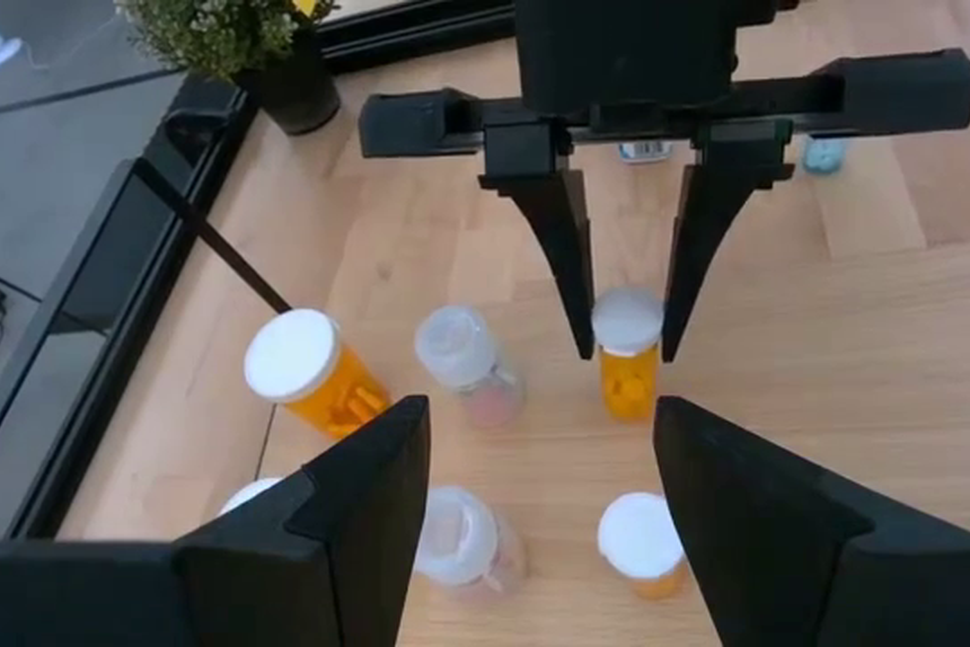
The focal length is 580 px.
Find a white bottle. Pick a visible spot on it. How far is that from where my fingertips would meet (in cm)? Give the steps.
Where the fingertips would meet: pixel (545, 430), depth ≈ 11.0 cm
White bottle: pixel (469, 556), depth ≈ 19.7 cm
Forward = object depth − fingertip depth = 19.7 − 11.0 = 8.7 cm
Right of the fingertips ≈ -1.7 cm
Down from the fingertips ≈ 5.8 cm
Distance = √(forward² + right² + down²) = √(8.7² + (-1.7)² + 5.8²) = 10.6 cm
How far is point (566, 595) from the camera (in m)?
0.233
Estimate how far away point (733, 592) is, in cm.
8.0
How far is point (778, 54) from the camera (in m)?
0.428
